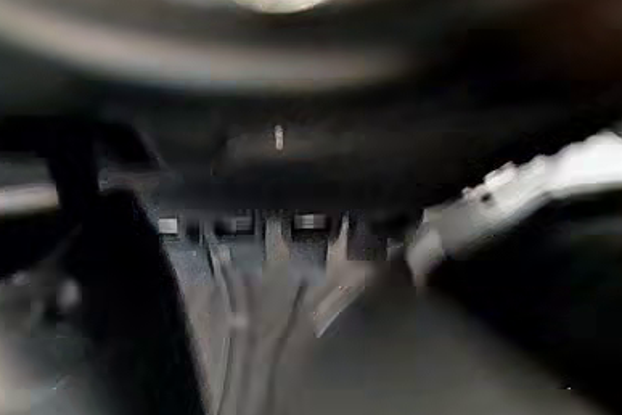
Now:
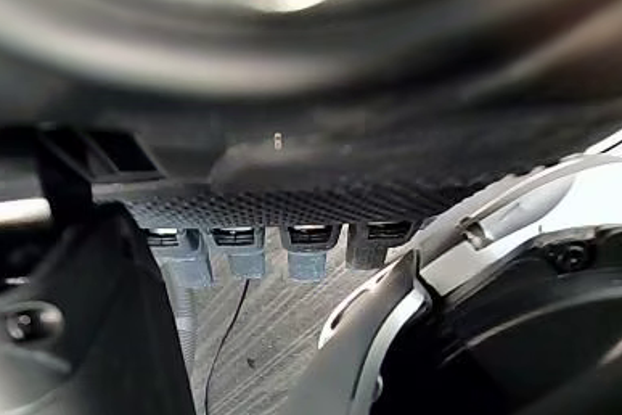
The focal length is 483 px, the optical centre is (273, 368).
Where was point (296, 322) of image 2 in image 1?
hidden
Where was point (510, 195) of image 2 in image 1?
hidden
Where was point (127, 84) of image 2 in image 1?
on the gripper
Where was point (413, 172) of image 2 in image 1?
on the gripper
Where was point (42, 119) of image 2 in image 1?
on the gripper
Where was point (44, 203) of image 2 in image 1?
moved
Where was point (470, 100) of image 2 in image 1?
on the gripper
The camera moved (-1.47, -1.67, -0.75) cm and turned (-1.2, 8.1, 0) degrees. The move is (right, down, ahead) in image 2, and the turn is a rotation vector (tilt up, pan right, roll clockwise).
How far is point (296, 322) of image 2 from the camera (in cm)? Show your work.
Match in image 1: hidden, so can't triangulate
Depth ~ 80.2 cm
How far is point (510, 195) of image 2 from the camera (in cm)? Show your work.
Match in image 1: hidden, so can't triangulate
Depth ~ 20.2 cm
